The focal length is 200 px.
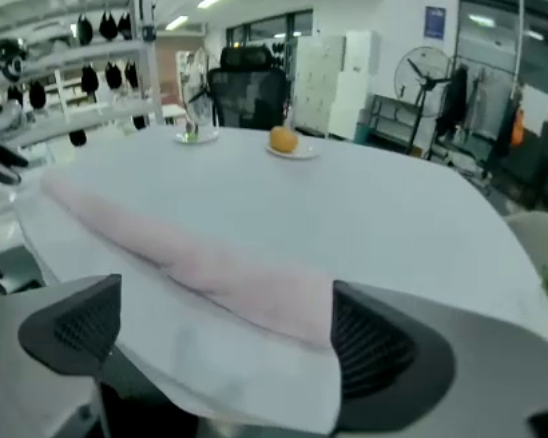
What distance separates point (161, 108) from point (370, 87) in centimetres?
300.1

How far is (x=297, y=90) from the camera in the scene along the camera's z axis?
3.274 metres

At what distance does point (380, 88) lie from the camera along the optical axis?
8.672 ft

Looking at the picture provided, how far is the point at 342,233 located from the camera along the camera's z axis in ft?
1.030

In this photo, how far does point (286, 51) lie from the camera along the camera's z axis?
11.690 ft

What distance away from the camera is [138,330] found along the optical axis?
167 mm

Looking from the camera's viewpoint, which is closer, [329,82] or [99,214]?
[99,214]

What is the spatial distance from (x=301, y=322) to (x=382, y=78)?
360.1 centimetres

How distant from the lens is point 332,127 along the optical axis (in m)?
3.183

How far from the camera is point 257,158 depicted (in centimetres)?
49.2

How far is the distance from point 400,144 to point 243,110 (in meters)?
2.704

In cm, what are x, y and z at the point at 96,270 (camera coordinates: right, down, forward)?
(-22.4, 7.8, 19.9)

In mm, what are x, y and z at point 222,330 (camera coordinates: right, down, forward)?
(-46, 114, 189)

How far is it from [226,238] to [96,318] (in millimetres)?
225

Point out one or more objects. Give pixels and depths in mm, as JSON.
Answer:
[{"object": "roll", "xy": [207, 257], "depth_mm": 250}]

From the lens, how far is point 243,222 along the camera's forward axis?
307 mm

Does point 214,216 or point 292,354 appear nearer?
point 292,354

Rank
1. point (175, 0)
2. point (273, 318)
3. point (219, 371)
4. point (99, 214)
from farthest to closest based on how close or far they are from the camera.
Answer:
point (175, 0)
point (99, 214)
point (273, 318)
point (219, 371)
